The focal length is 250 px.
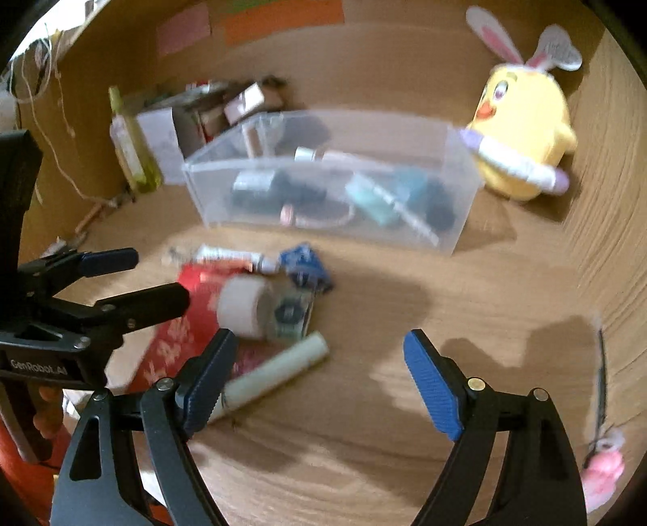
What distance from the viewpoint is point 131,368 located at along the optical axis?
0.147 meters

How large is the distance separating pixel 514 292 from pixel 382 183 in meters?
0.142

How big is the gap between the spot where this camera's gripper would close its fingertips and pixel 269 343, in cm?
4.6

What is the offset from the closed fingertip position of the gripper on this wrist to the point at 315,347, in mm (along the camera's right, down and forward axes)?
(-3, 9, 10)

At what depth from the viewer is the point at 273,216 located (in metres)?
0.225

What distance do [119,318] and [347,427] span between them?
12.8cm

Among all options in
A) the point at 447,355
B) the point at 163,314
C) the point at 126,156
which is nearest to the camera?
the point at 163,314

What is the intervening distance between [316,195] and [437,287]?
0.390 ft

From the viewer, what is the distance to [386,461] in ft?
0.330

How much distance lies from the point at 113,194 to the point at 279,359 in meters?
0.538

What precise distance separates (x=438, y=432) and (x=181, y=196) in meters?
0.406

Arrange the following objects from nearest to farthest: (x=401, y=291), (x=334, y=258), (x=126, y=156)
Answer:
1. (x=401, y=291)
2. (x=334, y=258)
3. (x=126, y=156)

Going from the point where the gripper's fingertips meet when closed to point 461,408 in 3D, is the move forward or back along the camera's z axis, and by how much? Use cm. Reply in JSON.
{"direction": "back", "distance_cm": 7.1}

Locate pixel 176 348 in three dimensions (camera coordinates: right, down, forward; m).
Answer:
(-0.096, 0.054, 0.142)

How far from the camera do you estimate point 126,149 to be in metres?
0.295

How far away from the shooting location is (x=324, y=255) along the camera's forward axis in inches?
8.24

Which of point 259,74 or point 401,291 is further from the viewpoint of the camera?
point 259,74

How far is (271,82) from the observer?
317 mm

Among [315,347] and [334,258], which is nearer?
[315,347]

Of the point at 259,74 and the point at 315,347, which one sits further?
the point at 259,74

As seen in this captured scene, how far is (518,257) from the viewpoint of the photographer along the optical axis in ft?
0.596

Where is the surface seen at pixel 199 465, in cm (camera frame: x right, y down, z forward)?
(-7.2, 11.8, 10.2)

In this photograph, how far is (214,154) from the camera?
23.5 cm

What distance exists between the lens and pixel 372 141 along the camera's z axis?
0.936ft

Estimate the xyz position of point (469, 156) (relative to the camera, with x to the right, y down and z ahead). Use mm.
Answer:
(123, -91, 162)

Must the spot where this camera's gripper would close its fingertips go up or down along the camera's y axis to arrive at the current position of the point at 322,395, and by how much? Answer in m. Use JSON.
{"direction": "down", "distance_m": 0.037}

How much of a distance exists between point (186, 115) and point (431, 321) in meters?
0.410
